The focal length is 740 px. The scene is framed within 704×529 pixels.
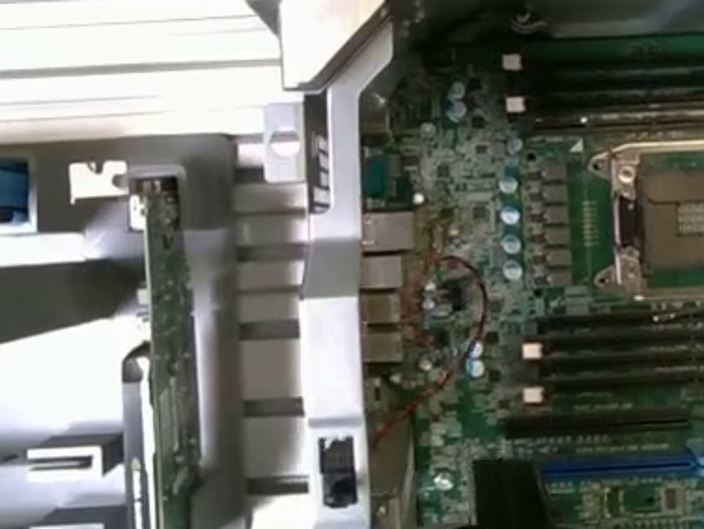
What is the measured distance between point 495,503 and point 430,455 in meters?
0.240

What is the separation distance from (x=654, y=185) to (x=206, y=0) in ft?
0.822

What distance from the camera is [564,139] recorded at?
350mm

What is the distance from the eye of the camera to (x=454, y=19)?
0.985 ft

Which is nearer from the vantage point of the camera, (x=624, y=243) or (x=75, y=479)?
(x=624, y=243)

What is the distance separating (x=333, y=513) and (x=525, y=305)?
0.569ft

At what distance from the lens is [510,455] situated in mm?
358

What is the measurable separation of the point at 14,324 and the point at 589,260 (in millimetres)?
250

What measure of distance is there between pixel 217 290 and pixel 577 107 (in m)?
0.204

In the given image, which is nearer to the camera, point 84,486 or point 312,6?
point 312,6

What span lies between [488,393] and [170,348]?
14.9cm

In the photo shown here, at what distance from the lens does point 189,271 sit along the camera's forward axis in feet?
1.202

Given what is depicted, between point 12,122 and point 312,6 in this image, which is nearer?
point 312,6

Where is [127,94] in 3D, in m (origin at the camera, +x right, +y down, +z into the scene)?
(-0.117, -0.090, 0.397)

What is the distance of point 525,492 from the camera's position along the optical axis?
0.132 metres

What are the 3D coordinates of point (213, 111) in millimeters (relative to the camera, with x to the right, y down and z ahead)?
(-71, -81, 391)

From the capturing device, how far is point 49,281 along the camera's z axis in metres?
0.327

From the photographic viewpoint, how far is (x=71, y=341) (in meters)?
0.395

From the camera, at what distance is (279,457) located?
393mm

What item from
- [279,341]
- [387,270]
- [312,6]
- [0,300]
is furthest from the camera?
[279,341]

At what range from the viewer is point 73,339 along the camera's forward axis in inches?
15.56

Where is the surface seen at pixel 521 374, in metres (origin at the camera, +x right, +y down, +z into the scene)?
(0.083, 0.053, 0.356)

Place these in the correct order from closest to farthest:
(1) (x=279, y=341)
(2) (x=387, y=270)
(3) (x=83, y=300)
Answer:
(2) (x=387, y=270) → (3) (x=83, y=300) → (1) (x=279, y=341)
